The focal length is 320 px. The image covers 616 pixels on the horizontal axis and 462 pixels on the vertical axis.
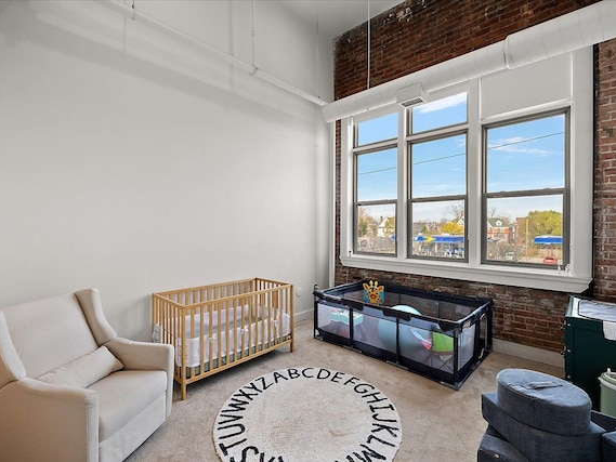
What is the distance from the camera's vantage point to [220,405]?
252 cm

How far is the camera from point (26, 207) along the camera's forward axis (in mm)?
2443

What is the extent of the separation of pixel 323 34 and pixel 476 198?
3414mm

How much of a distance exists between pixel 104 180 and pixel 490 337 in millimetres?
4265

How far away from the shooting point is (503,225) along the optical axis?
3.64 m

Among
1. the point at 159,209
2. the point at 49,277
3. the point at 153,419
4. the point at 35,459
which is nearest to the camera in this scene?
the point at 35,459

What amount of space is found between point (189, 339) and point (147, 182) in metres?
1.56

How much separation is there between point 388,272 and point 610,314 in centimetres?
240

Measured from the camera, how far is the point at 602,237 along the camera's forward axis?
2910 millimetres

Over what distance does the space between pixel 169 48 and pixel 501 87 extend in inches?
141

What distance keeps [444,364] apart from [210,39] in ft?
13.6

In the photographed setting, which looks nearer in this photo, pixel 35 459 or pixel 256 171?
pixel 35 459

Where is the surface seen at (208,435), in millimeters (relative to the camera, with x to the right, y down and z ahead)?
(-681, 1400, 2172)

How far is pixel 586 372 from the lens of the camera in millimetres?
2304

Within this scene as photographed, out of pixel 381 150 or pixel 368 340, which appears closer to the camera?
pixel 368 340

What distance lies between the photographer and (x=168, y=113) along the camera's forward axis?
10.6 feet

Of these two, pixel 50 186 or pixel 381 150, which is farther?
pixel 381 150

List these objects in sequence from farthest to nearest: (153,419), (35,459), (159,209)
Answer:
(159,209) → (153,419) → (35,459)

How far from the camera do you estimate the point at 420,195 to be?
4.33 metres

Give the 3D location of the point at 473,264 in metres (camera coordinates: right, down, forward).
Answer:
(1.94, 0.39, 3.71)

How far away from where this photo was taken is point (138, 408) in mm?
1939

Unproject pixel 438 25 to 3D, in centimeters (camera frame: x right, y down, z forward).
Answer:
(165, -260, 399)

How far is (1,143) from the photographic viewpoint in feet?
7.68
